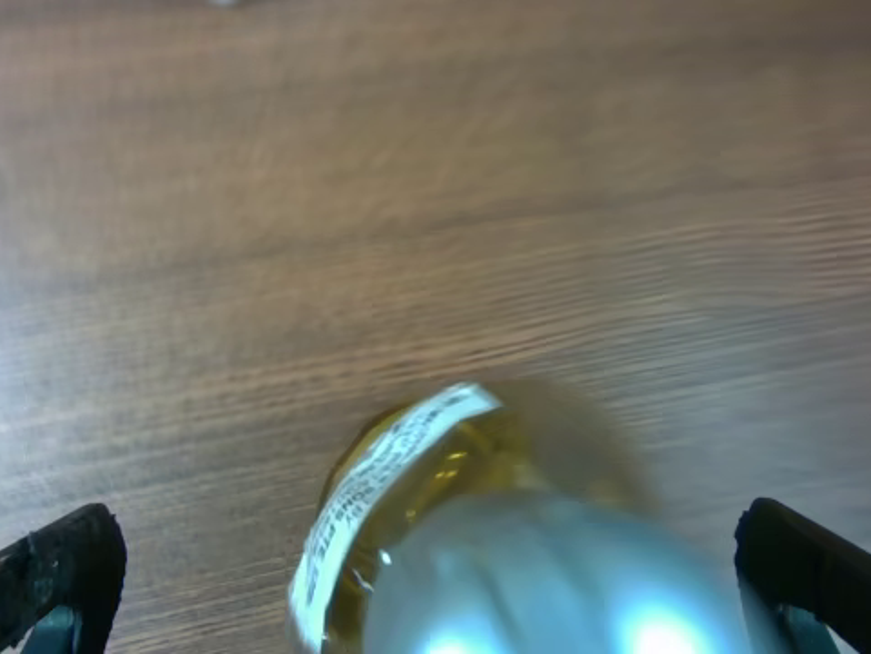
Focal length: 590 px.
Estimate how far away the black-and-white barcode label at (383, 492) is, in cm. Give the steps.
Physical size ≈ 9.4 cm
Edge pixels: (293, 616), (463, 383)
Size in pixels = √((463 − 293)² + (616 − 383)²) = 288 px
Depth = focal length × physical size ÷ size in pixels = 590 × 9.4 ÷ 288 = 19.3 cm
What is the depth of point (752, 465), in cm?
21.5
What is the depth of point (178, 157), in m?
0.211
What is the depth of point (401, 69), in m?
0.227
